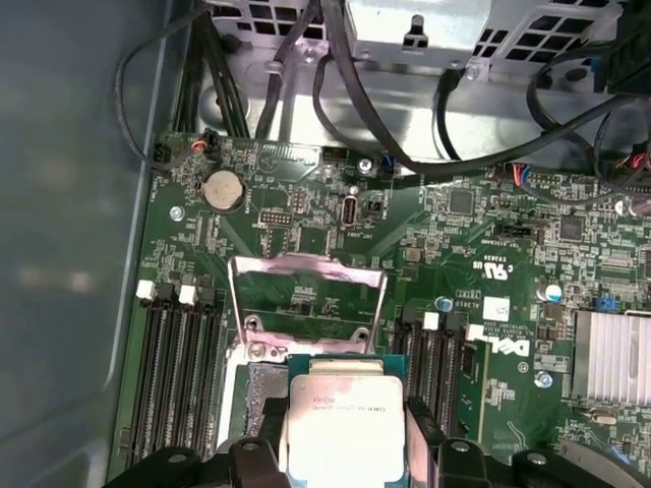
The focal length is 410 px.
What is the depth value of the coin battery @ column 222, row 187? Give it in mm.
205 millimeters.
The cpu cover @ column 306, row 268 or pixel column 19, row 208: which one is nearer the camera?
Pixel column 19, row 208.
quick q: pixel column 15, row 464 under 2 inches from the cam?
No.
